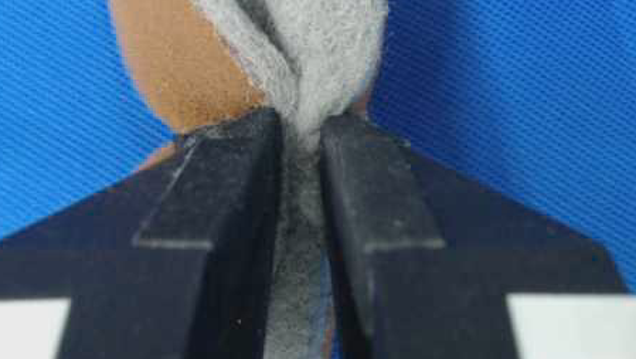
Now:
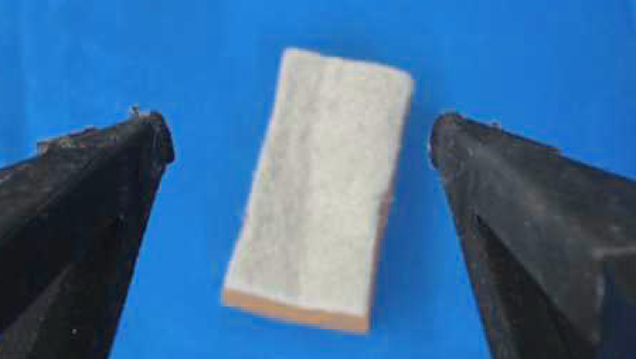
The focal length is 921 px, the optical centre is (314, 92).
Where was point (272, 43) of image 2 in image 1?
out of view
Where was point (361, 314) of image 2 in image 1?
out of view
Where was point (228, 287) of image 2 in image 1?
out of view
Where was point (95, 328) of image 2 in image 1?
on the gripper
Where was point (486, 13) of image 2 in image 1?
out of view
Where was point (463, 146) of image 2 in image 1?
on the gripper
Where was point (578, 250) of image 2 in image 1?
on the gripper
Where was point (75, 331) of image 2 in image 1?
on the gripper
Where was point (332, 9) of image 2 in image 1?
out of view
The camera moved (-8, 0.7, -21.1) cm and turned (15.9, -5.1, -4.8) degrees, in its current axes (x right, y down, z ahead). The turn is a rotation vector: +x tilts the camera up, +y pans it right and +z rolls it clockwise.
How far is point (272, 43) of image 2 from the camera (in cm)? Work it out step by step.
Match in image 1: out of view, so can't triangulate
Estimated depth: about 42.5 cm
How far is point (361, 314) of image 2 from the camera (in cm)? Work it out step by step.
Match in image 1: out of view, so can't triangulate
Estimated depth: about 34.9 cm
